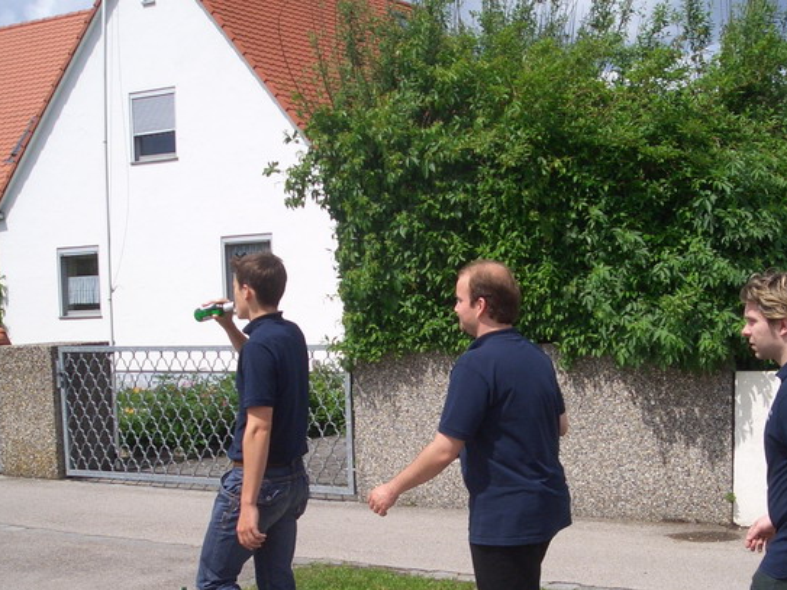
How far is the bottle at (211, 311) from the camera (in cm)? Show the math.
Edge pixels: (193, 314), (234, 307)
Real span ~ 16.6 cm
Span in pixels = sqrt((234 - 193)**2 + (314 - 307)**2) = 42 px
Focal length ~ 1200 px
Depth = focal length * real span / span in pixels = 1200 * 16.6 / 42 = 474.3 cm
